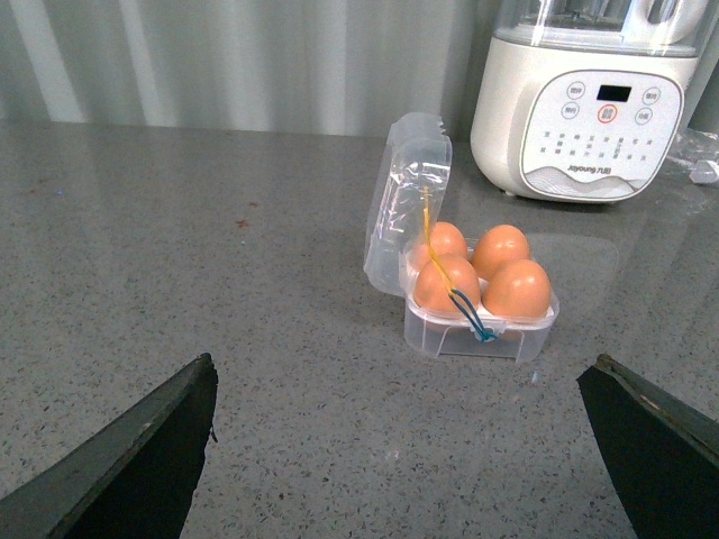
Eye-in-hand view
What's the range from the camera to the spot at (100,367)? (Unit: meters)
0.274 m

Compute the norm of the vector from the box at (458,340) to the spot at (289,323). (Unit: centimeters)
11.8 cm

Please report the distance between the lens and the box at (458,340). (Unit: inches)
11.4 in

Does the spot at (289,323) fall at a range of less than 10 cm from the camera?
no

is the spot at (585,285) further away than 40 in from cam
no

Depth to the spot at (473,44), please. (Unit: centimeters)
66.5 cm

